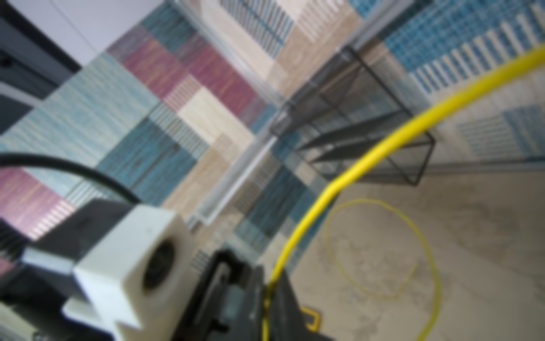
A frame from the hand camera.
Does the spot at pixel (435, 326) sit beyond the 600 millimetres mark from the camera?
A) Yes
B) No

B) No

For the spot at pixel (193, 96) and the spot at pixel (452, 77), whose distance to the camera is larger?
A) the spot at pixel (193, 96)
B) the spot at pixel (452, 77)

A) the spot at pixel (193, 96)

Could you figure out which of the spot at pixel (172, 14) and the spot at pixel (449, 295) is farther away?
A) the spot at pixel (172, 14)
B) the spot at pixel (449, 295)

A) the spot at pixel (172, 14)

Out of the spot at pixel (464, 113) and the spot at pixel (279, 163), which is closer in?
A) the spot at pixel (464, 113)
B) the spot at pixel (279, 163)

A) the spot at pixel (464, 113)

